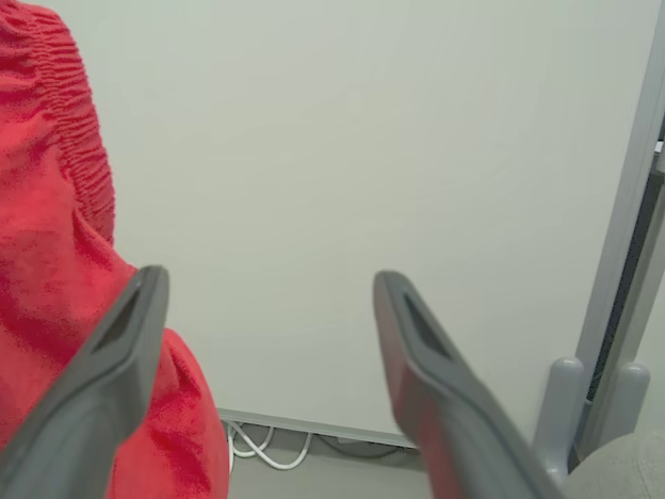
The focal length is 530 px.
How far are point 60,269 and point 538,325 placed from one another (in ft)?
2.176

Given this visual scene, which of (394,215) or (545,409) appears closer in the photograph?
(394,215)

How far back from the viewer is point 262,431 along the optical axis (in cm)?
87.1

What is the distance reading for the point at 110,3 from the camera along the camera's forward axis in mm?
612

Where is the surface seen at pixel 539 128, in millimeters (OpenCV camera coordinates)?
(231, -136, 615)

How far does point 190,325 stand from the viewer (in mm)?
757

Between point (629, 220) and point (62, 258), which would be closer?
point (62, 258)

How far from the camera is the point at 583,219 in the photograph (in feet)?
2.122

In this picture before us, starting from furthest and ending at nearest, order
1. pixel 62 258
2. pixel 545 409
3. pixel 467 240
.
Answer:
1. pixel 545 409
2. pixel 467 240
3. pixel 62 258

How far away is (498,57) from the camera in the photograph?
59.4 cm

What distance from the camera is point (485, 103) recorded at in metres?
0.613

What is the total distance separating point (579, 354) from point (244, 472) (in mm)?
508

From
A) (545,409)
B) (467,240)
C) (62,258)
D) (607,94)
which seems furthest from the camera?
(545,409)

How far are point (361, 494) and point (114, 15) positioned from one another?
739mm

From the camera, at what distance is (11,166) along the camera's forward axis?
5.23 inches

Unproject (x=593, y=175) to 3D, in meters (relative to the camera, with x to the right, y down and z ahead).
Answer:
(0.296, -0.085, 0.628)

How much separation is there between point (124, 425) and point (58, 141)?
10.4cm

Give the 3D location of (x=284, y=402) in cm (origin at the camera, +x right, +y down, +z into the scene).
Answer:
(-7.5, 23.3, 78.7)

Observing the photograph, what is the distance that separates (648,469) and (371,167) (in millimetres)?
408

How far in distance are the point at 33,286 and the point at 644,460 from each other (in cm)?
43.9

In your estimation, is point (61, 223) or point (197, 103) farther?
point (197, 103)

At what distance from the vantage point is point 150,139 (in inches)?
26.18

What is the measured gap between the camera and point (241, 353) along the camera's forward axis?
30.09 inches
